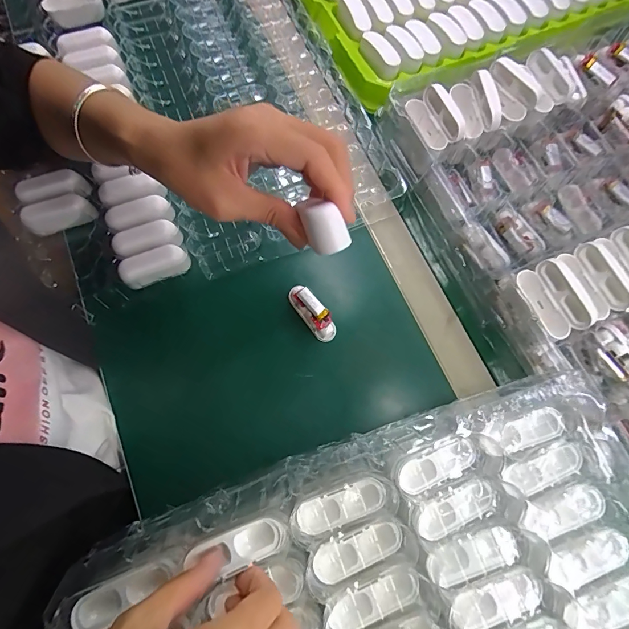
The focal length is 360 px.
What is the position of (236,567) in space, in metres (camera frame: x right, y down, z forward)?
(-0.050, 0.164, 0.234)

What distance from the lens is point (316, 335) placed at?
1.149ft

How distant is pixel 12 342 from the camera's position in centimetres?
23.0

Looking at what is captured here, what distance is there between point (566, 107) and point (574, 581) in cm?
44.0

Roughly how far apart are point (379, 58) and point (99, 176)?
33.7 centimetres

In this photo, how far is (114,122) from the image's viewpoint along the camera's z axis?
0.25 meters

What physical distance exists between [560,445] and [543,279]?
0.14m

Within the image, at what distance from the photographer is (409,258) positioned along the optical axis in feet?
1.24

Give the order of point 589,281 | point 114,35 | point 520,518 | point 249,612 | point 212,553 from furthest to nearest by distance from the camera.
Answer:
point 114,35, point 589,281, point 520,518, point 212,553, point 249,612

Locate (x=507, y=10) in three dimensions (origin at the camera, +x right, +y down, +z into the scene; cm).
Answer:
(23.9, -37.5, 44.5)

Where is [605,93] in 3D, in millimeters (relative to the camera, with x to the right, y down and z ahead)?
(324, -246, 402)

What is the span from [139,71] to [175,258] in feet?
0.87

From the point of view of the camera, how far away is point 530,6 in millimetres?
452

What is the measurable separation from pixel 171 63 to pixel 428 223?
37.3 centimetres

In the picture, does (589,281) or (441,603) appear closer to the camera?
(441,603)

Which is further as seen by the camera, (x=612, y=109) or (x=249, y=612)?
(x=612, y=109)

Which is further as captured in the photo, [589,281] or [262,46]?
[262,46]

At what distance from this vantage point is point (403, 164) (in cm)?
38.3

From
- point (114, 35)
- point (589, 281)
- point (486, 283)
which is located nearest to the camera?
point (589, 281)

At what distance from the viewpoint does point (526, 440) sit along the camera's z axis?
11.10 inches

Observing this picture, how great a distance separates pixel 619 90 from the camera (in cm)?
39.7

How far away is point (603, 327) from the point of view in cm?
32.6

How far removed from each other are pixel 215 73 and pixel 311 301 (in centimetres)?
32.0
